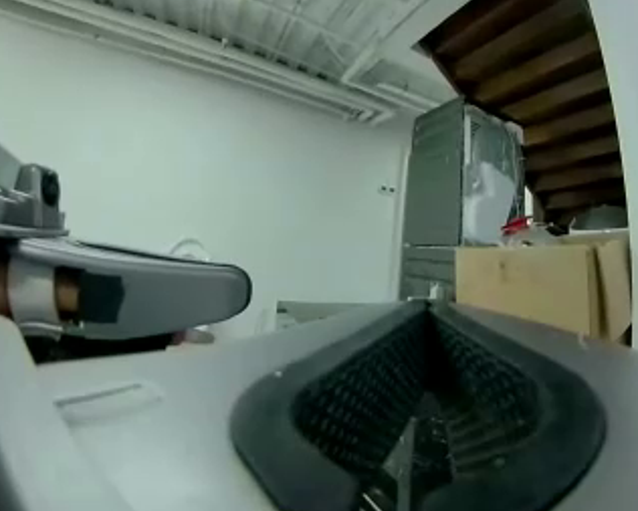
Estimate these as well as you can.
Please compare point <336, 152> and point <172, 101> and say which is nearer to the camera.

Point <172, 101>

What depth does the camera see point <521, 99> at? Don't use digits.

One hundred seventy-two centimetres

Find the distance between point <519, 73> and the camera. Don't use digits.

One hundred fifty-two centimetres

